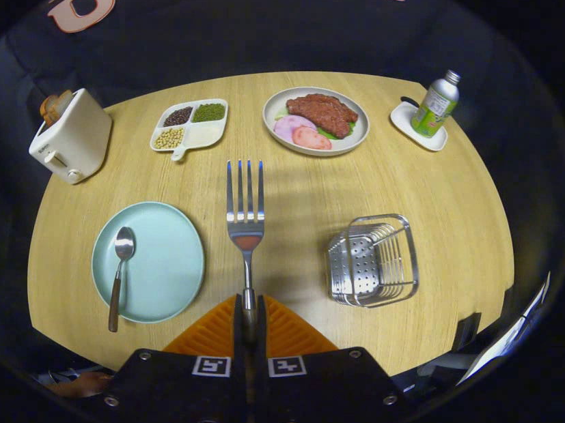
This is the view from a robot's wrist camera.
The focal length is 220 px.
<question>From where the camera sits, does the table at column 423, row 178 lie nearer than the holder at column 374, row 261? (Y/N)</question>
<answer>N</answer>
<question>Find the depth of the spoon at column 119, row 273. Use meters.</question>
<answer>approximately 0.261 m</answer>
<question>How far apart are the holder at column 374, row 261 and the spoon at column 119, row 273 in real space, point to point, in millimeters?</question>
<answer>approximately 377 mm</answer>
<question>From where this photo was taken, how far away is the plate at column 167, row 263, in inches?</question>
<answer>approximately 11.5 in</answer>
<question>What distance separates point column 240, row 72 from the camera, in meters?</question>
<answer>approximately 0.566 m</answer>
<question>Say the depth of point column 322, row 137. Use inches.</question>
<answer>approximately 15.1 in</answer>
